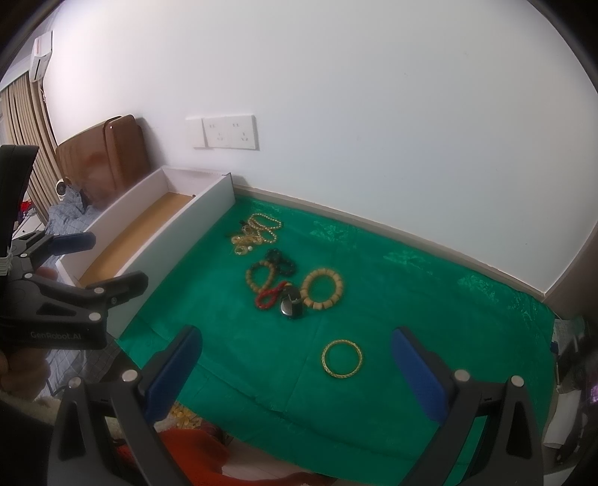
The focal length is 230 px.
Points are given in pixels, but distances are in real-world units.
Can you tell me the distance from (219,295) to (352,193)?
0.35 meters

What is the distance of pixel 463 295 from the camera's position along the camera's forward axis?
1.346 ft

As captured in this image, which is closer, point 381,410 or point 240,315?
point 381,410

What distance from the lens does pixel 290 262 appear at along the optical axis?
0.48 meters

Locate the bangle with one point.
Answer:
(342, 359)

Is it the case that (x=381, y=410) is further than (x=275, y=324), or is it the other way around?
(x=275, y=324)

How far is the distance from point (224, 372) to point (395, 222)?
1.505 feet

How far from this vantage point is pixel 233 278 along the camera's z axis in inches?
17.99

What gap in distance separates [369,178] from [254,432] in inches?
20.09

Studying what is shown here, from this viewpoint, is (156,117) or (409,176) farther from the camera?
(156,117)

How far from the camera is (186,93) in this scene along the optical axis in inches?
17.81

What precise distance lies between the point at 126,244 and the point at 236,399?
51.9 cm

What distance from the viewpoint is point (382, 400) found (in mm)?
297

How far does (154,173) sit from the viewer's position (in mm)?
610

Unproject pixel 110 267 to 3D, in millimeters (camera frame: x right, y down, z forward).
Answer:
(-502, 31, 464)

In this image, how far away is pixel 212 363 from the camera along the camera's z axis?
0.34m

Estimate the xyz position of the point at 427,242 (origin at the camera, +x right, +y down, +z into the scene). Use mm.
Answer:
(299, -32, 459)

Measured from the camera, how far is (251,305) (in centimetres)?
41.6
